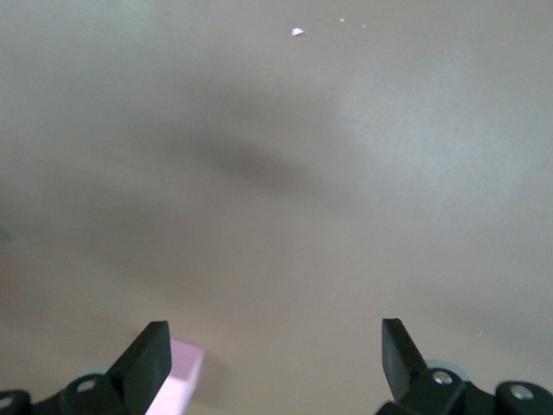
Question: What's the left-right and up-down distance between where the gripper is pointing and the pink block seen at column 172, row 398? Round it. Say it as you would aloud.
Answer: left by five inches, down by eight inches

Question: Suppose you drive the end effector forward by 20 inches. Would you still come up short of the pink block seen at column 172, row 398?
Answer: no

